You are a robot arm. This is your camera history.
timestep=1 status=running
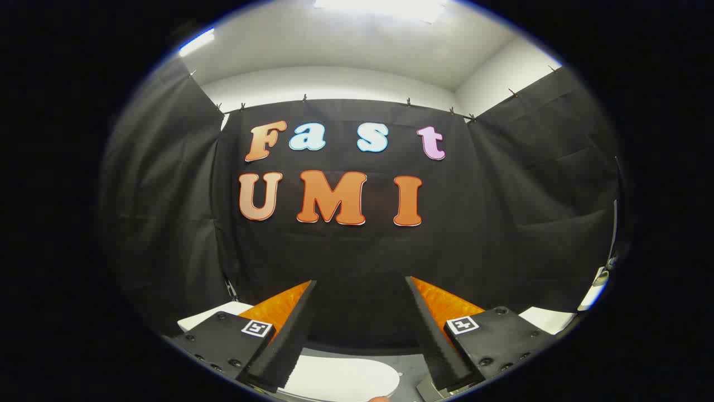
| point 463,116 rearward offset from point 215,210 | 0.417 metres |
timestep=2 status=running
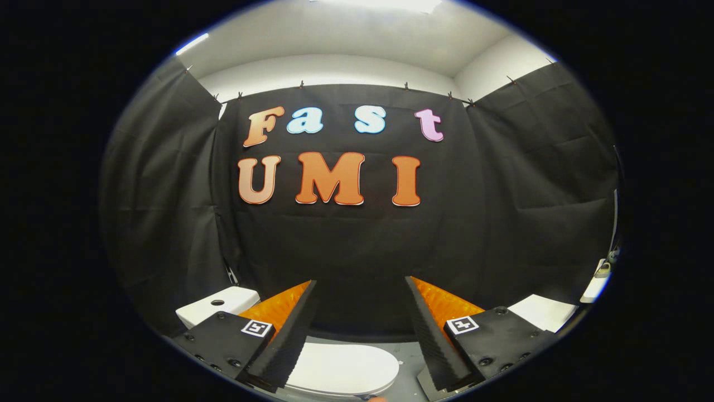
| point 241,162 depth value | 1.022 metres |
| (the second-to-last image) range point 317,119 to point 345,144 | 0.354 metres |
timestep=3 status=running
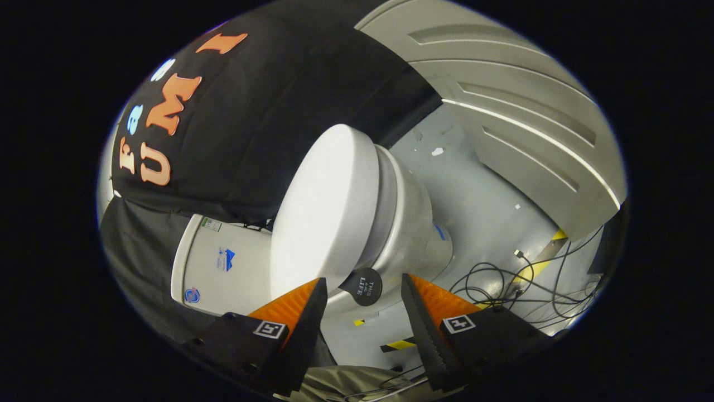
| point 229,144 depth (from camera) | 0.571 metres |
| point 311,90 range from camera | 0.516 metres |
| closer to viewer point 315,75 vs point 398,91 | point 315,75 |
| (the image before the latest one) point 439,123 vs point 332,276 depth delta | 0.172 metres |
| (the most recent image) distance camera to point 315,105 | 0.575 metres |
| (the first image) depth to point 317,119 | 1.184 metres |
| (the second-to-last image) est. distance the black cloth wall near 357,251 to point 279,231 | 0.468 metres |
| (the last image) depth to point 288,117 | 0.583 metres |
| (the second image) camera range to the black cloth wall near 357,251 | 0.981 metres |
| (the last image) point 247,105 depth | 0.479 metres |
